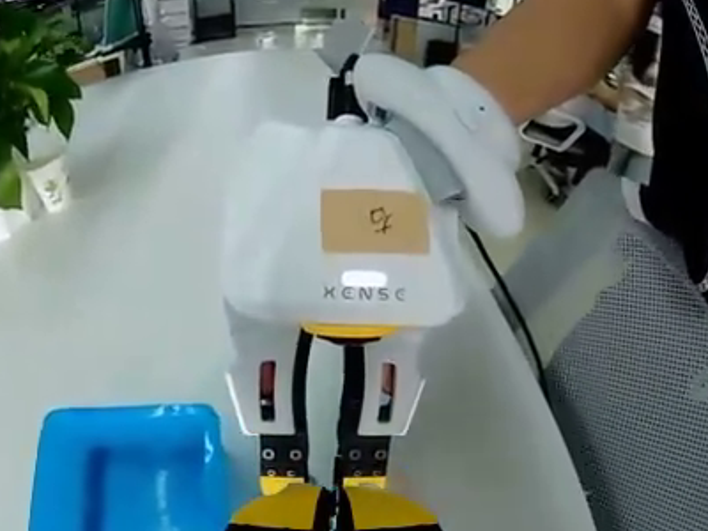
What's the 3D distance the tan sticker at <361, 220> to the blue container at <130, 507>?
~0.231 m
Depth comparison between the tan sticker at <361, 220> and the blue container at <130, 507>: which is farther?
The blue container sits farther back.
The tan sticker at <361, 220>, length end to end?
That's around 0.024 m.
